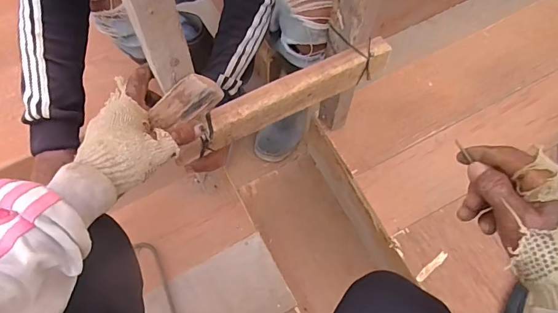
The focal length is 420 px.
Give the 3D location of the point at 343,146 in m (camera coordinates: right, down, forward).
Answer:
(0.123, -0.018, 0.811)

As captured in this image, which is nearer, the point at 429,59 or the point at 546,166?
the point at 546,166

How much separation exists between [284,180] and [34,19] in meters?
0.62

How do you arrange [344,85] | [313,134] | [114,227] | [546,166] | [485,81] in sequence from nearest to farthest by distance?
[546,166], [114,227], [344,85], [485,81], [313,134]

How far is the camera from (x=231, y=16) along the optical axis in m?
0.67

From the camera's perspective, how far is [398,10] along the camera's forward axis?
1047 mm

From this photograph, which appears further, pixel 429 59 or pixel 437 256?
pixel 429 59

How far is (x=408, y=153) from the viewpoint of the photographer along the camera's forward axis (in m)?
0.81

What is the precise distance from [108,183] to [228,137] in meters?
0.19

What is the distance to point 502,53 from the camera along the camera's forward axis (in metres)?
0.88

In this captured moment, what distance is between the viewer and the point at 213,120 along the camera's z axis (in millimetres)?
517

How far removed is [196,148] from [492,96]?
2.080 feet

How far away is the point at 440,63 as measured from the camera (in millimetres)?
912

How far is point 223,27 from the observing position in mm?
677

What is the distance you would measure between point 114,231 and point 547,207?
1.371 feet

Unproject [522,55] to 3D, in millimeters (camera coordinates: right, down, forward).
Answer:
(503, -209, 872)

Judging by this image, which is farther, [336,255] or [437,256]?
[336,255]

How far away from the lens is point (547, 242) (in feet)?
1.03

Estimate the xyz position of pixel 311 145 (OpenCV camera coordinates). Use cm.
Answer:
(7.7, -2.6, 101.3)

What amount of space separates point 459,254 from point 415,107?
0.30m

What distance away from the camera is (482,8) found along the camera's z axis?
3.893 feet

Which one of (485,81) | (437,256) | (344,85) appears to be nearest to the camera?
(344,85)

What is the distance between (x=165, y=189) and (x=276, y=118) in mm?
283
